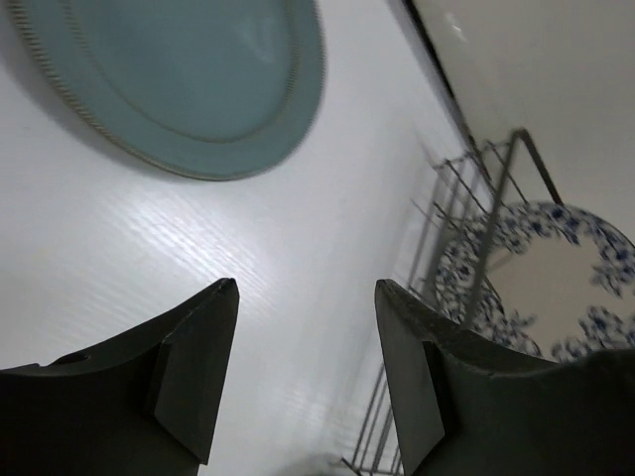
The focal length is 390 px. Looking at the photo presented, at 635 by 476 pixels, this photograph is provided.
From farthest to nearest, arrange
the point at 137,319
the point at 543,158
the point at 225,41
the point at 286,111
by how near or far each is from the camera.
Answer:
the point at 543,158 → the point at 286,111 → the point at 225,41 → the point at 137,319

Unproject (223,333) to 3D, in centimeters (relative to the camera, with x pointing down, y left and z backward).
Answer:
(3.0, 3.2, -12.9)

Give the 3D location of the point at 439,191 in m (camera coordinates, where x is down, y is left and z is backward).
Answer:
(-0.067, -0.154, -0.503)

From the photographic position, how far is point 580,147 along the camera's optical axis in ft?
1.709

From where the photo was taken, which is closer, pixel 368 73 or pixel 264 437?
pixel 264 437

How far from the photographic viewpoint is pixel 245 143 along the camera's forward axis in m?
0.287

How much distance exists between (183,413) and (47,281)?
0.566 ft

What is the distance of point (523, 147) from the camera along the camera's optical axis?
1.834 feet

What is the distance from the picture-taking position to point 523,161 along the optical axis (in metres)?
0.583

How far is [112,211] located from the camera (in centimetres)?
23.6

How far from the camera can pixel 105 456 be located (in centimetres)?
6.4

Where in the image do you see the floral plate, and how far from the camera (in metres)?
(556, 283), 0.435 metres

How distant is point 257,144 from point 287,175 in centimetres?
4.5

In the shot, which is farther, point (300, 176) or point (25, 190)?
point (300, 176)

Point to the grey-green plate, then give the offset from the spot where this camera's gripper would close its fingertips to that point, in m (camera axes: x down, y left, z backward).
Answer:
(189, 83), offset (-0.125, 0.084, -0.113)

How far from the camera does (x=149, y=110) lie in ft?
0.797

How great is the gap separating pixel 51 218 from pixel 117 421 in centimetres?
19.7

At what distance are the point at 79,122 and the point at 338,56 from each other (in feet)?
0.793

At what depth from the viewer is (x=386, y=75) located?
42.2 centimetres
